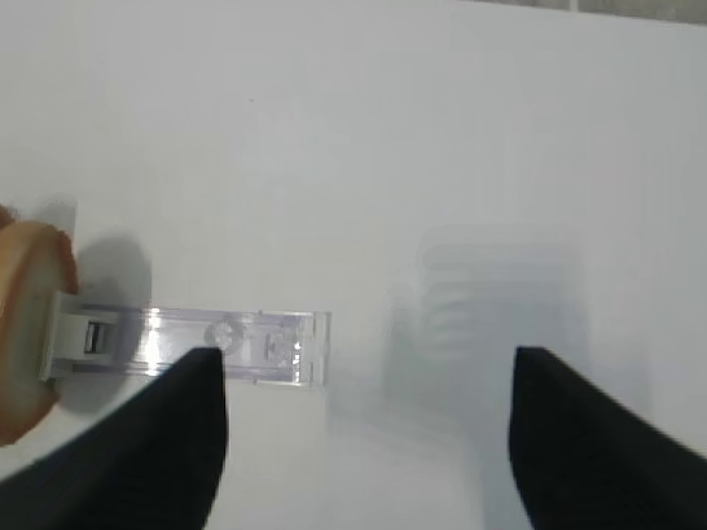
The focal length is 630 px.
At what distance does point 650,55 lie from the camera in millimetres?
361

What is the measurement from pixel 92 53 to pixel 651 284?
1.085 ft

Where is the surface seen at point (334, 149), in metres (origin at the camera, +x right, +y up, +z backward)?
(-0.010, 0.063, -0.347)

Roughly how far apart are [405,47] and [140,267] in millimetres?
189

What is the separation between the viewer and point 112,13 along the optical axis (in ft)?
1.169

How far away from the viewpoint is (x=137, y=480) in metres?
0.080

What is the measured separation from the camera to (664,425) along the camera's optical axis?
33.3 centimetres

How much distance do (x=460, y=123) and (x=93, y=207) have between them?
20.3 cm

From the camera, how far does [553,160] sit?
0.350 metres

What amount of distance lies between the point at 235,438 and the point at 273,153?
0.151 meters

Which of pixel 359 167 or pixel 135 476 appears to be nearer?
pixel 135 476

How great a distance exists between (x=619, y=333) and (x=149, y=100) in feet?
0.933

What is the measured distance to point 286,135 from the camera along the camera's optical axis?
13.69 inches

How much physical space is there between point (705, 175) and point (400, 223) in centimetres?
17.4

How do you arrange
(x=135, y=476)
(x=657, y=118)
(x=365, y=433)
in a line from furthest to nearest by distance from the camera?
(x=657, y=118) → (x=365, y=433) → (x=135, y=476)

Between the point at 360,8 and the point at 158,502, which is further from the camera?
the point at 360,8

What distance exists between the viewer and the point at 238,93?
1.152ft

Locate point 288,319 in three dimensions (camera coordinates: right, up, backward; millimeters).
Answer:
(-34, -29, -333)

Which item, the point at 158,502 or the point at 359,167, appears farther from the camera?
the point at 359,167

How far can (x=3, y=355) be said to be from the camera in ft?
0.801

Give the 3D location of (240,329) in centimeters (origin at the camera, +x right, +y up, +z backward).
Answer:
(-5.9, -3.4, -33.2)

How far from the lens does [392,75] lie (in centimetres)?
35.4

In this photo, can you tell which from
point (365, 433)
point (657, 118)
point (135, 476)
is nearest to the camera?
point (135, 476)
